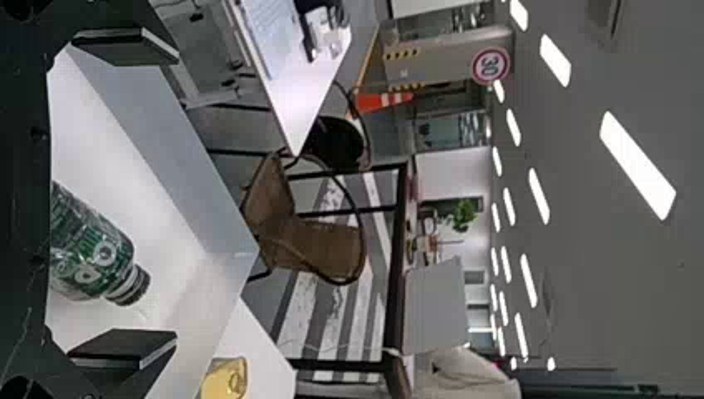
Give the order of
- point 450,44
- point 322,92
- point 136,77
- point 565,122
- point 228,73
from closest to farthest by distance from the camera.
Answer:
point 136,77 → point 322,92 → point 228,73 → point 565,122 → point 450,44

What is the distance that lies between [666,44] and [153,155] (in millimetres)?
3433

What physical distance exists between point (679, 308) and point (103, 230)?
12.221ft

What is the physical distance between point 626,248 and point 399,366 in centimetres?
335.0

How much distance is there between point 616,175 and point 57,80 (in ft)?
14.002

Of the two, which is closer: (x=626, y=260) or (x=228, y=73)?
(x=228, y=73)

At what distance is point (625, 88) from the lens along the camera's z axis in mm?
3140

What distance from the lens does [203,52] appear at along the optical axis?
6.060 feet

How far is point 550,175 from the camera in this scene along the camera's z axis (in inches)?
214.85

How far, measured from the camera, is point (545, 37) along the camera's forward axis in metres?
5.152

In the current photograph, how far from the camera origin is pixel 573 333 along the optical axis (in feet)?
16.131

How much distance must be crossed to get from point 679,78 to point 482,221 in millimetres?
7154

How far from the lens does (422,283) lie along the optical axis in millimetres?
1410

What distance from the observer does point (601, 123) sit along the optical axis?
12.192ft

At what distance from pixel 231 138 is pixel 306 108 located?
93.6 centimetres

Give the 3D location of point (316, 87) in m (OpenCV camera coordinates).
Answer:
(-0.138, -0.425, 1.374)

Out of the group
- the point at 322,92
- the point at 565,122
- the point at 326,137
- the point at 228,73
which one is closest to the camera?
the point at 322,92

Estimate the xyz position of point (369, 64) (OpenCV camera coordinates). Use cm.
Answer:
(31.7, -250.8, 670.2)

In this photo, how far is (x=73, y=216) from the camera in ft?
0.892

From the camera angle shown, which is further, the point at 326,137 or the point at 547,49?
the point at 547,49

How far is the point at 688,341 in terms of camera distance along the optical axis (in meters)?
2.671

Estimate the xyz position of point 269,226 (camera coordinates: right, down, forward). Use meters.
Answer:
(-0.335, 0.116, 1.457)

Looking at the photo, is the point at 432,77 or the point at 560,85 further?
the point at 432,77
